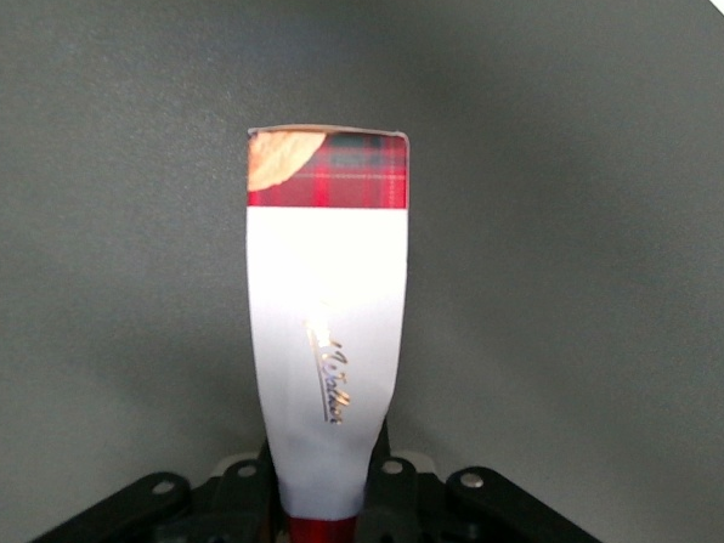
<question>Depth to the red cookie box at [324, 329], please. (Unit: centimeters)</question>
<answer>11.3</answer>
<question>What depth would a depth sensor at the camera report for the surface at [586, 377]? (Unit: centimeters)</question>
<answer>19.9</answer>
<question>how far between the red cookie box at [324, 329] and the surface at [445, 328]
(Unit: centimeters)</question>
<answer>8.6</answer>
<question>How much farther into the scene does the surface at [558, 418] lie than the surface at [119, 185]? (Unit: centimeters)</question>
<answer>2.8</answer>
